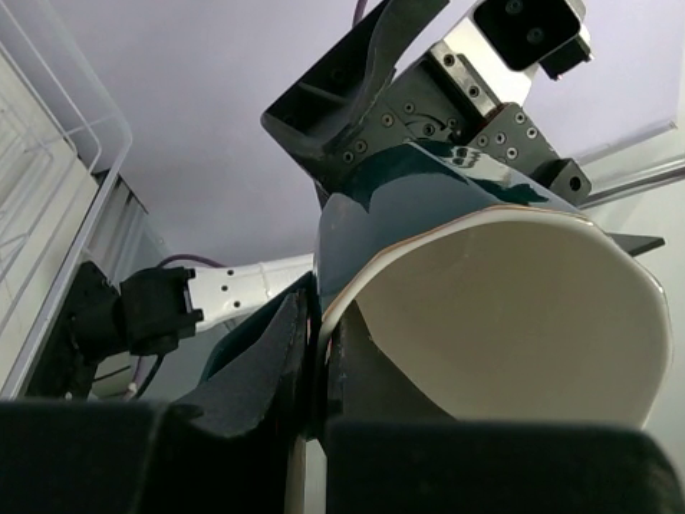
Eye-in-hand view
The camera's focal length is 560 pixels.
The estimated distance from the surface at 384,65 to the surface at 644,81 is 823 mm.
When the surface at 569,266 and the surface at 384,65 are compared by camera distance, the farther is the surface at 384,65.
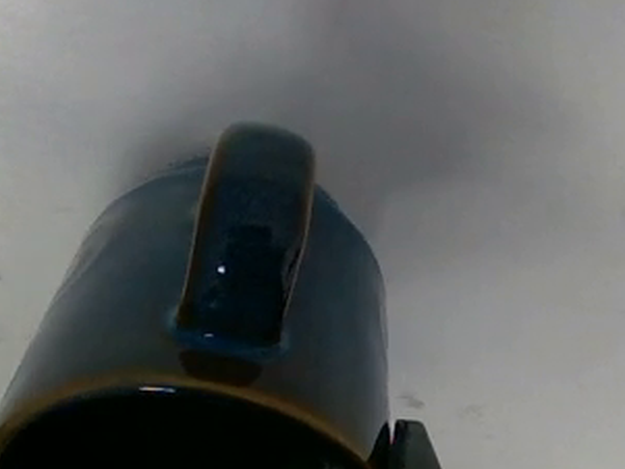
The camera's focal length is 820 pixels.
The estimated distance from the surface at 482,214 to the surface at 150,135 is 82 mm.
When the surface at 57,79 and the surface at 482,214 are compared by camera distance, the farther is the surface at 482,214.
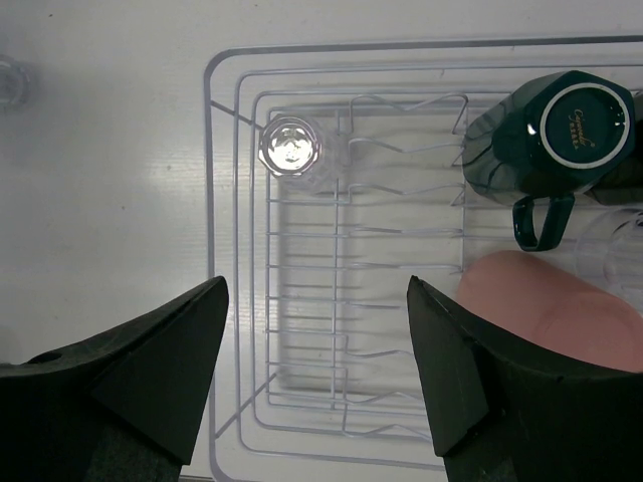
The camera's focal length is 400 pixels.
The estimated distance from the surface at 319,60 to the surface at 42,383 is 357 mm.
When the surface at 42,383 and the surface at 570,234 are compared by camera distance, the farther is the surface at 570,234.
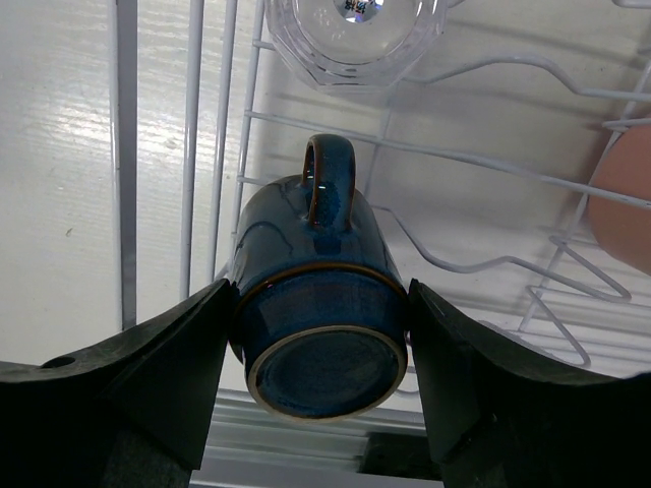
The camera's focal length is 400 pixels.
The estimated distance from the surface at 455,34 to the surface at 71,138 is 198 mm.
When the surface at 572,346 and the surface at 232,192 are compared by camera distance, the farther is the surface at 572,346.
